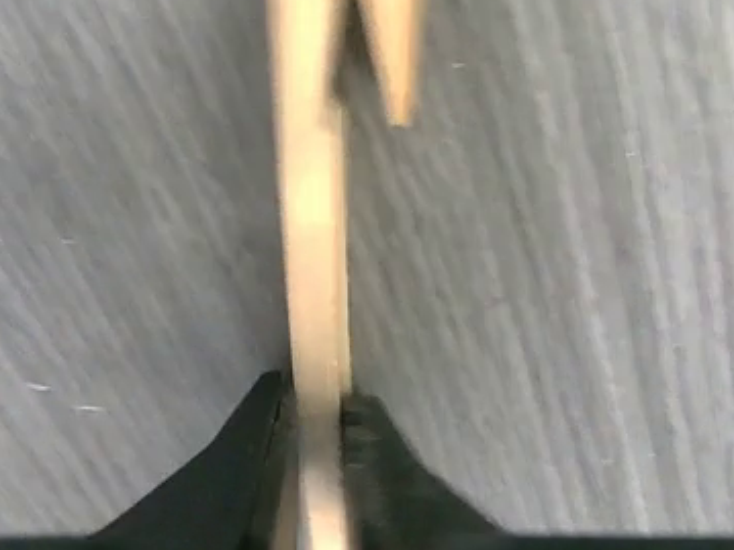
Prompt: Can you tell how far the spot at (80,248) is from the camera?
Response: about 5.4 in

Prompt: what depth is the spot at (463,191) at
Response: about 5.1 in

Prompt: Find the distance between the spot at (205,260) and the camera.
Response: about 5.4 in

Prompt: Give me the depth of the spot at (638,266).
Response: about 5.3 in

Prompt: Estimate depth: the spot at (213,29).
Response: about 4.6 in

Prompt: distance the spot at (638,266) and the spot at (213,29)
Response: about 2.8 in

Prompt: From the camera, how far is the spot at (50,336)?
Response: about 5.8 in

